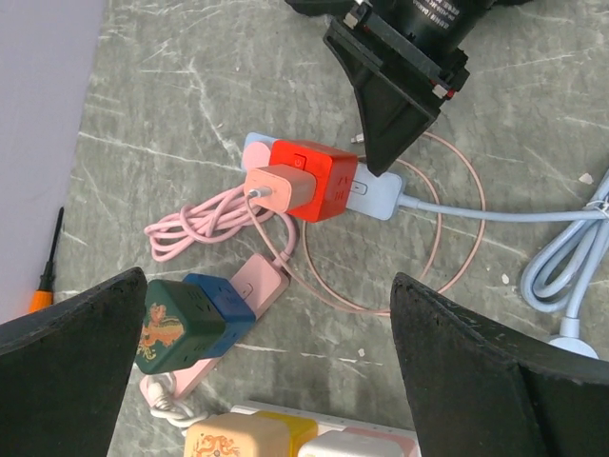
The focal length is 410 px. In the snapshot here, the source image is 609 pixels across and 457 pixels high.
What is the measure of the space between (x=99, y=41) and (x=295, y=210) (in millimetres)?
506

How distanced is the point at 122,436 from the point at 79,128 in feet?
1.443

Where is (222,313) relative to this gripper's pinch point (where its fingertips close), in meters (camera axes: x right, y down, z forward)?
(-0.058, 0.056, 0.205)

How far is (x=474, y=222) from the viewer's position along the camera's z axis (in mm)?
380

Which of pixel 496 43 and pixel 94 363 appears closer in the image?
pixel 94 363

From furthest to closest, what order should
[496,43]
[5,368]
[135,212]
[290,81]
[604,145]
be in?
[135,212] → [290,81] → [496,43] → [604,145] → [5,368]

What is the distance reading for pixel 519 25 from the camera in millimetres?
402

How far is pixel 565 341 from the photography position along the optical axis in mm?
303

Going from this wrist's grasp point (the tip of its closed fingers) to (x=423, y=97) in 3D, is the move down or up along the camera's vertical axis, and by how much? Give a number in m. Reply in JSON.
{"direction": "up", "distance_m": 0.113}

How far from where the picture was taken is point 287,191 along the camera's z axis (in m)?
0.309

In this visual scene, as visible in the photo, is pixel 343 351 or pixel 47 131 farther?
pixel 47 131

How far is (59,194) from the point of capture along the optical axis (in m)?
0.578

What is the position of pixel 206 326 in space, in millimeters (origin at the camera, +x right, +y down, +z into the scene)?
(-77, 77, 321)

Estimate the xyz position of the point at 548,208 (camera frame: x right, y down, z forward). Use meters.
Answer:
(0.209, -0.017, 0.360)

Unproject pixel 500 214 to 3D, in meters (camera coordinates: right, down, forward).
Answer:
(0.163, -0.011, 0.349)

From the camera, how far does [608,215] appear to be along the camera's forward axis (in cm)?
31.6

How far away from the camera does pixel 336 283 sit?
0.413 m

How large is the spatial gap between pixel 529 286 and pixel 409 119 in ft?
0.548

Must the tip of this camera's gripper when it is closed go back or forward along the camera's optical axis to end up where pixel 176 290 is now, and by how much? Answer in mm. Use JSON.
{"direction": "forward", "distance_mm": 176}

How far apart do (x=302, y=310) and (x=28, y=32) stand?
1.695 feet

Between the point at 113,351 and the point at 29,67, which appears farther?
the point at 29,67

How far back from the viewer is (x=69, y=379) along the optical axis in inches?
3.67

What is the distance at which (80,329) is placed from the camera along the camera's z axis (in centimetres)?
9.8

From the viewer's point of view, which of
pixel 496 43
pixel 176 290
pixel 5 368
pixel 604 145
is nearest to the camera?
pixel 5 368

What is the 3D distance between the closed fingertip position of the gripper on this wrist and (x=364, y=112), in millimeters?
224

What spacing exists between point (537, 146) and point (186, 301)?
332mm

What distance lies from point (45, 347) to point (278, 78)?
0.457 meters
